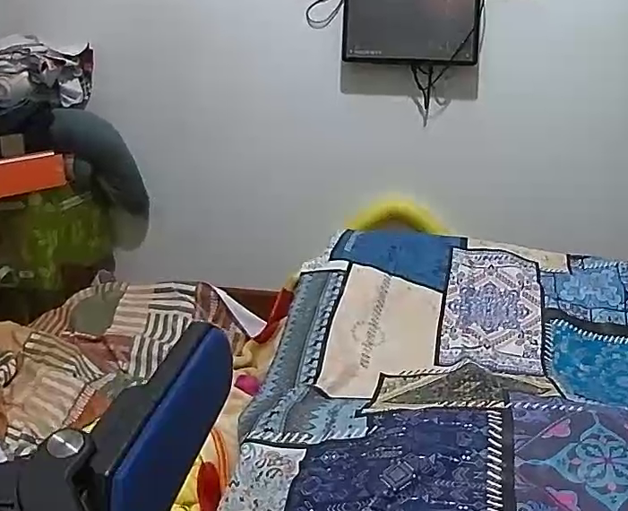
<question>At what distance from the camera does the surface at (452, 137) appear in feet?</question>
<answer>5 ft</answer>
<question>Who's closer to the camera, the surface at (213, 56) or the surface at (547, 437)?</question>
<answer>The surface at (547, 437)</answer>
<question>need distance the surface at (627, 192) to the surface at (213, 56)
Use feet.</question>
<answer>5 ft</answer>
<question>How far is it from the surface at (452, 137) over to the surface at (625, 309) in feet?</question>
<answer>3 ft</answer>
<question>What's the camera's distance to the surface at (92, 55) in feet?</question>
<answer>6 ft</answer>
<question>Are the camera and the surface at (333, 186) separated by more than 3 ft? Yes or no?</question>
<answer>Yes</answer>
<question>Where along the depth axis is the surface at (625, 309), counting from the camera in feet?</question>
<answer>3 ft</answer>
